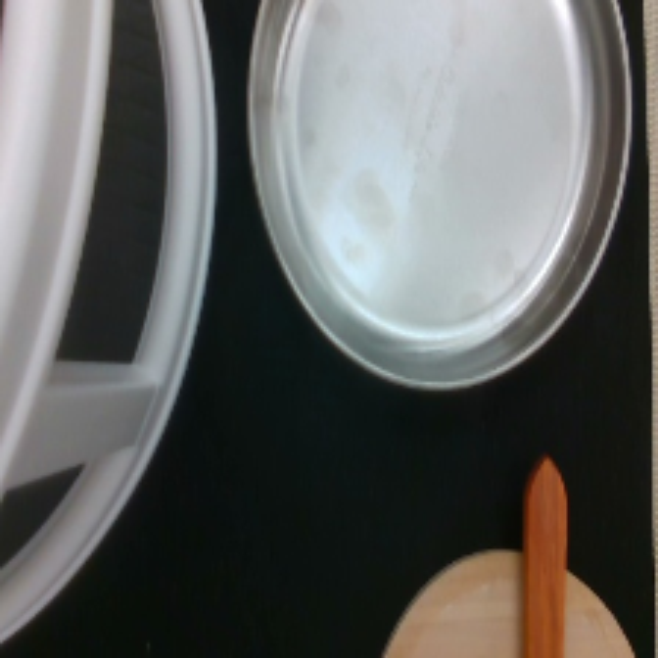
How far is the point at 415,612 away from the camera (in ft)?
1.05

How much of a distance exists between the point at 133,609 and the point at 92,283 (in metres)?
0.10

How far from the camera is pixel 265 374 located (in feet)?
1.06

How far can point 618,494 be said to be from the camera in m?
0.32

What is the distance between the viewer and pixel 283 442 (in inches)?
12.72

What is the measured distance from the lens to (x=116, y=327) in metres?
0.32

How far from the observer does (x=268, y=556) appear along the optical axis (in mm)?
321

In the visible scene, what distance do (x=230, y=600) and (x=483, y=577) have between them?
0.11m

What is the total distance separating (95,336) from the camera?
0.32m

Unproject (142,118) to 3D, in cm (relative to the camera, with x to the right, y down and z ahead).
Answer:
(-8.5, -6.1, 31.3)

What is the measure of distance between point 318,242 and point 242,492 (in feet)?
0.27

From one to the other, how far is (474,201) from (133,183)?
15.1 centimetres

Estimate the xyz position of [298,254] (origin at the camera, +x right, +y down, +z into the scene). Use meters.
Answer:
(-0.019, -0.023, 0.321)

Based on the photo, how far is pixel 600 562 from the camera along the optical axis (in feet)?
1.06

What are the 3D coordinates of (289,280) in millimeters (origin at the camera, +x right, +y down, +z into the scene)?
(-22, -15, 316)

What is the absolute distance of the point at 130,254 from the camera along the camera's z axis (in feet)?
1.03

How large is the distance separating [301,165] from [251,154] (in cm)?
2.3

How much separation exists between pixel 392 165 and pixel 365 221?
2.1 cm
